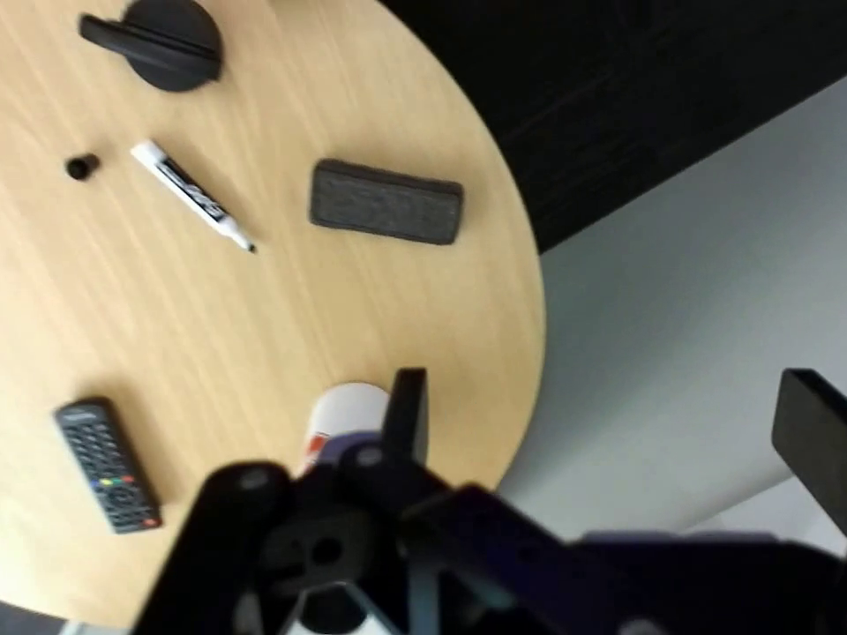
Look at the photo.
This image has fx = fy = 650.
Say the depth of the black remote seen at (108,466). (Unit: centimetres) 63.8
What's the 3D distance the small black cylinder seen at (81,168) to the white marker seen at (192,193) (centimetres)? 8.2
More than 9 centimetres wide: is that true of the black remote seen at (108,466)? No
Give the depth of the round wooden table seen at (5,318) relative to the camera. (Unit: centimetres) 58.5
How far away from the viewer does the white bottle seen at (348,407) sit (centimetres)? 60.9
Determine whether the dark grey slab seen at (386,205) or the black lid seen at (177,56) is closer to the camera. black lid
